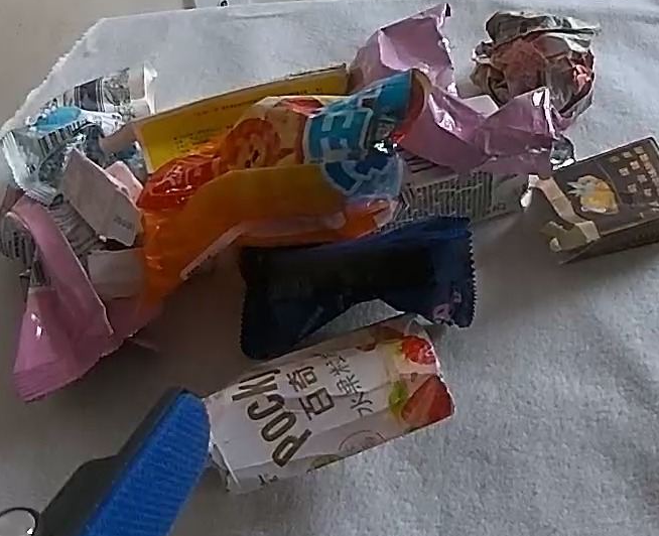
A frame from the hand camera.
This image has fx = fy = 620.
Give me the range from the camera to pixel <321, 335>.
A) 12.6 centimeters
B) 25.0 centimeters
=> B)
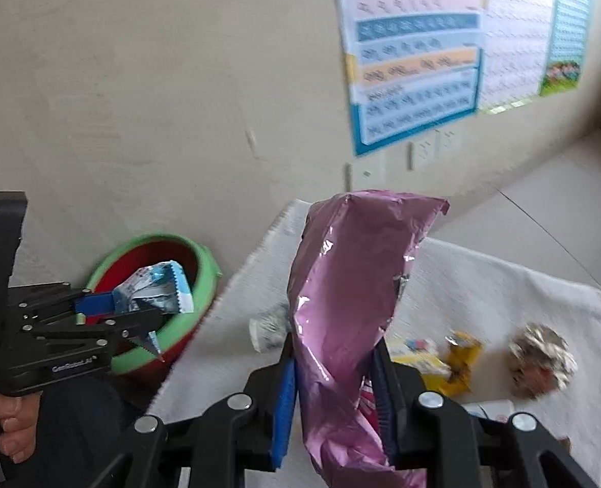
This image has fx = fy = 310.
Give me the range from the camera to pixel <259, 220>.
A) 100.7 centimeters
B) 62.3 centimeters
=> B)
